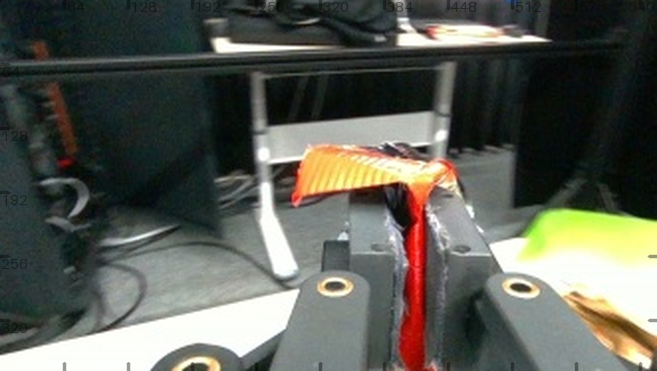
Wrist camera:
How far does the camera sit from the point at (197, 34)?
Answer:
Approximately 1.18 meters.
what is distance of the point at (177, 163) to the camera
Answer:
Approximately 1.42 meters.
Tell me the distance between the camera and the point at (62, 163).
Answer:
Approximately 1.55 meters.
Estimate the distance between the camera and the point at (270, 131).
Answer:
Approximately 1.61 meters.
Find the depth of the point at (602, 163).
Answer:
Approximately 1.34 meters.
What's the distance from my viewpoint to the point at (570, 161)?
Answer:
Approximately 1.45 meters.
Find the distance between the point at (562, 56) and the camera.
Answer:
Approximately 1.31 meters.
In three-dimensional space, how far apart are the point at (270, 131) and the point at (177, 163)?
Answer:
Approximately 0.36 meters.
